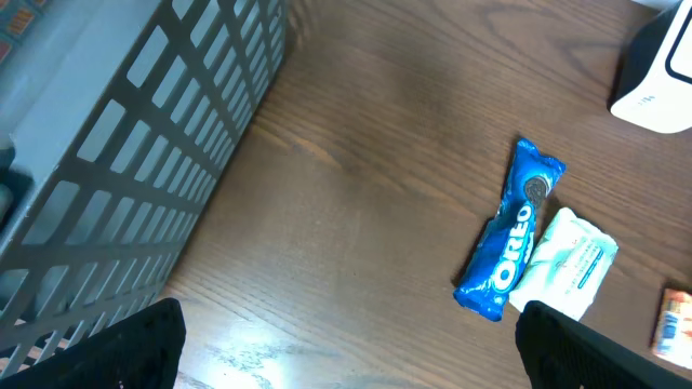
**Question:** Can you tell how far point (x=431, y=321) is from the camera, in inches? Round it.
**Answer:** approx. 14in

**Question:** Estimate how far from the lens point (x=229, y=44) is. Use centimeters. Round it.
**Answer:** approx. 23cm

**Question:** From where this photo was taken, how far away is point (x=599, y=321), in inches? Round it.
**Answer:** approx. 15in

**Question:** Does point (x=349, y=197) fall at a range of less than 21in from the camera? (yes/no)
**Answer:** yes

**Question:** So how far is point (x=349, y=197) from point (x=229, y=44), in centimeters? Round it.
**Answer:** approx. 20cm

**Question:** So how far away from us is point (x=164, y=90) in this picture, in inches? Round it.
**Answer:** approx. 7in

